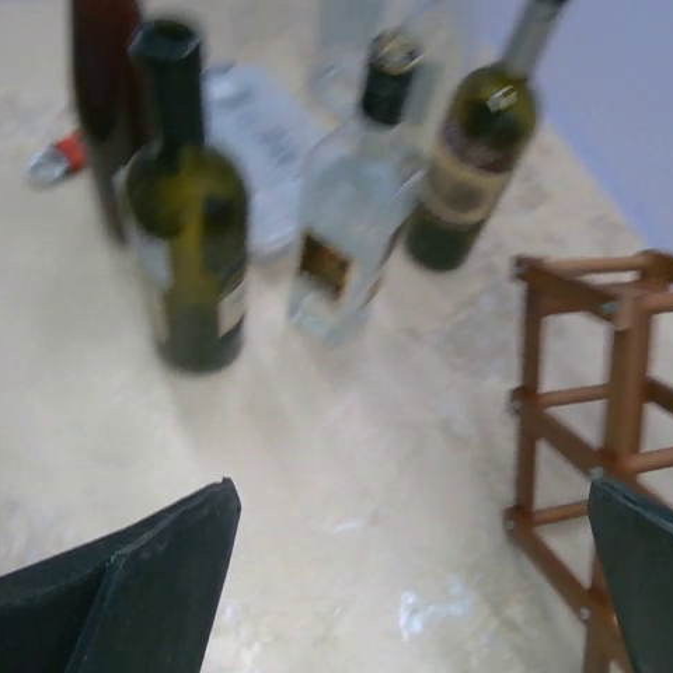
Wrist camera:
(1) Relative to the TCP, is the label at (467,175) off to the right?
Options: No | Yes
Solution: Yes
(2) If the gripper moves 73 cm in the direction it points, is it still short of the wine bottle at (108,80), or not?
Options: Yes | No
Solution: No
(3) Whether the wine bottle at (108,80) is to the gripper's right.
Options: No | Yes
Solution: No
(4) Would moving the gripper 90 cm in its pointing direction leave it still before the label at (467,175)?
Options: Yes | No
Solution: No
